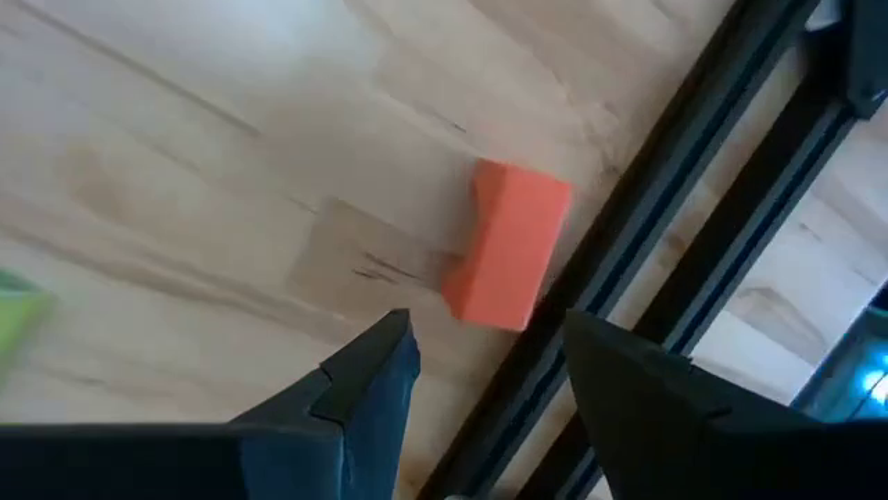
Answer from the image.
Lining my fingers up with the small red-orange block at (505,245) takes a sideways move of 0.9 centimeters right.
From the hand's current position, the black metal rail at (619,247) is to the right.
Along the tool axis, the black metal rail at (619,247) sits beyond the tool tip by 8.9 centimeters.
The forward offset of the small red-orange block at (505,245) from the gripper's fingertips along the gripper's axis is 6.4 centimeters.
